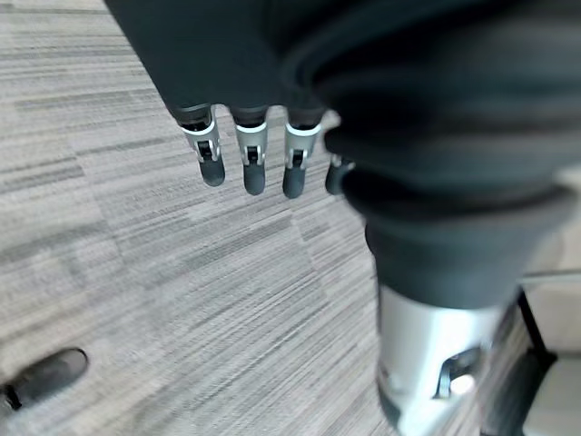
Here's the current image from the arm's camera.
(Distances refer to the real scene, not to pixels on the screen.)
**What is the direct line distance between the spot at column 270, row 272 and the spot at column 535, row 336?**
Around 132.8 cm, point to point.

**For this image, is the spot at column 257, row 380 less than 40 cm away from the camera? Return a boolean.**
False

**The spot at column 22, row 152 and the spot at column 308, row 303: distance?**
Around 63.0 cm, point to point.

**What distance is the spot at column 170, row 154 from the camera at?**
Depth: 59.6 cm.

**What distance separates the spot at column 308, row 303 from the camera?**
It's about 71.2 cm away.

**Along the viewing direction, how far away is the spot at column 22, row 152?**
Depth: 47.7 cm.

